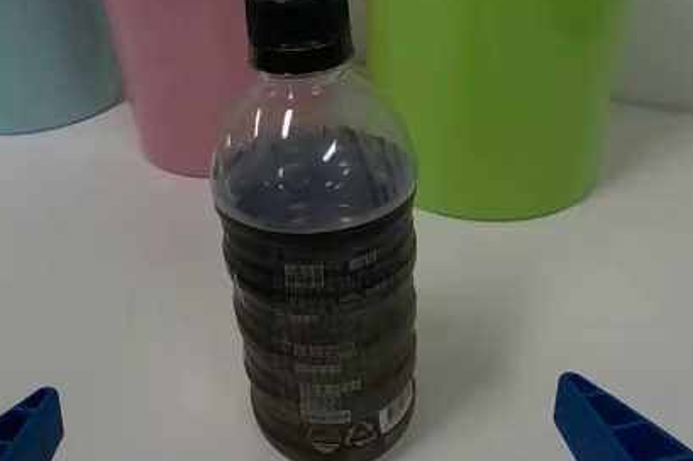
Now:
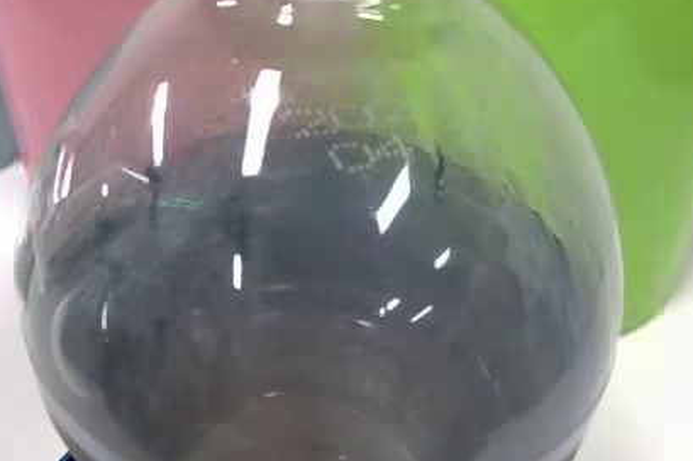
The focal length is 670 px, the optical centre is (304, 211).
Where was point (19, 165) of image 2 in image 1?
[125, 106]
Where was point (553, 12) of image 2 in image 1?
out of view
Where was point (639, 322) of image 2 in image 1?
[563, 202]
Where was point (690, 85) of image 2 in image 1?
[571, 25]
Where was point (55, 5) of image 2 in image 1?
out of view
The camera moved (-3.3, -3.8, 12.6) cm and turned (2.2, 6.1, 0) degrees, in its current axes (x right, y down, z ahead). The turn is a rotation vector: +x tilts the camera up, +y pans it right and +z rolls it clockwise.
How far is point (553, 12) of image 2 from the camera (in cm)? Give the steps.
Match in image 1: out of view, so can't triangulate
Estimated depth ≈ 20.9 cm
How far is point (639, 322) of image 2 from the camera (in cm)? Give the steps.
Match in image 1: (563, 202)
Lens distortion: small
With the camera's turn undone = (563, 202) rotated by (-2.2, -6.1, 0) degrees = (484, 228)
Shift in x = 484 - 639 = -155 px
Pixels from centre = 484 - 304 = 180 px
Depth = (focal length * move right - pixels from centre * move ahead) / shift = (670 * (-3.3) - 180 * 12.6) / (-155) = (-2211 - 2268) / (-155) = -4479 / (-155) = 28.9 cm
